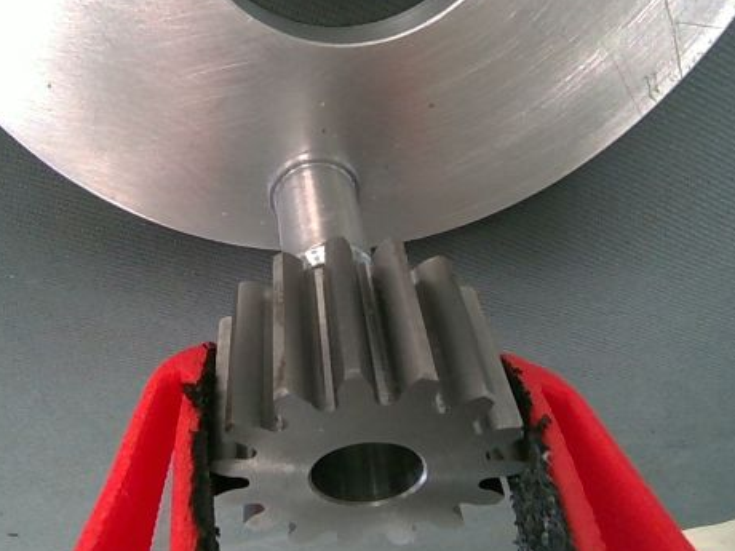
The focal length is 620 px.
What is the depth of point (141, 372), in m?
0.152
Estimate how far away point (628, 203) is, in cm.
13.3
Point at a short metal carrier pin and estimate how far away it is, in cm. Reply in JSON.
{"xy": [315, 202], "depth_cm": 10.2}
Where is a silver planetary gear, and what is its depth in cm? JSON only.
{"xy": [371, 403], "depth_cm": 7.1}
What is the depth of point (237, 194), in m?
0.114
